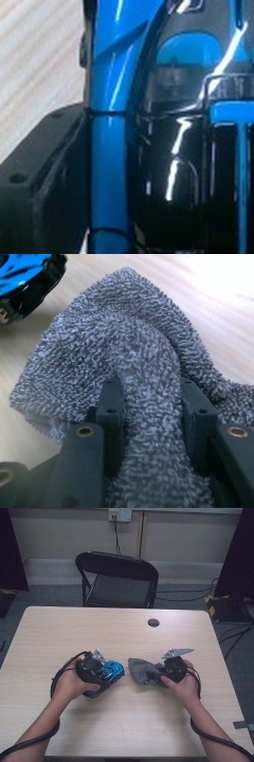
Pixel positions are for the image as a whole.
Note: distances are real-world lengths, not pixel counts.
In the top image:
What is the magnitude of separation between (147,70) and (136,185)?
0.021 m

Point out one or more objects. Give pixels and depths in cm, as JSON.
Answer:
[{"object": "toy car", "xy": [237, 94], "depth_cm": 7.4}]

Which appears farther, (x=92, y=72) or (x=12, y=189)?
(x=92, y=72)

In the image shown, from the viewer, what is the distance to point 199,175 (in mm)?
73

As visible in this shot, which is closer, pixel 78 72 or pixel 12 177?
pixel 12 177

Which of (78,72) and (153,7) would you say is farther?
(78,72)

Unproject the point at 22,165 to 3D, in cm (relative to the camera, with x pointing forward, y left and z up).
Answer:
(7.1, 1.6, -0.6)

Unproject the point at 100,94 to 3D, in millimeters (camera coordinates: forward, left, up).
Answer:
(84, 5, 6)

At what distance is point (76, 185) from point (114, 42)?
28 millimetres

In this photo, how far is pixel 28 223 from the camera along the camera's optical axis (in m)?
0.065

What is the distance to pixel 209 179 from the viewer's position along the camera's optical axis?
0.072 m

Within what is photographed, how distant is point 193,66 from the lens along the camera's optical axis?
77 mm

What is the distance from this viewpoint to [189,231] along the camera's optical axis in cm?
7.3

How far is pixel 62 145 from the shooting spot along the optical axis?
0.078 metres

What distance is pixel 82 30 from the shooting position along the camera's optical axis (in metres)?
0.155

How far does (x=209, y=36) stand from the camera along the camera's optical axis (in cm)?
7.8
